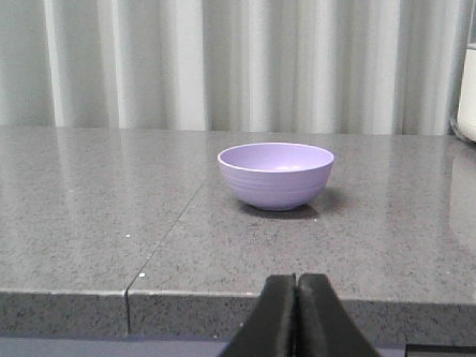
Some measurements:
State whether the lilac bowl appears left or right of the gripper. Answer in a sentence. Pretty sure it's left.
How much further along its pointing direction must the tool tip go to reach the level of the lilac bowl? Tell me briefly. Looks like 40.8 cm.
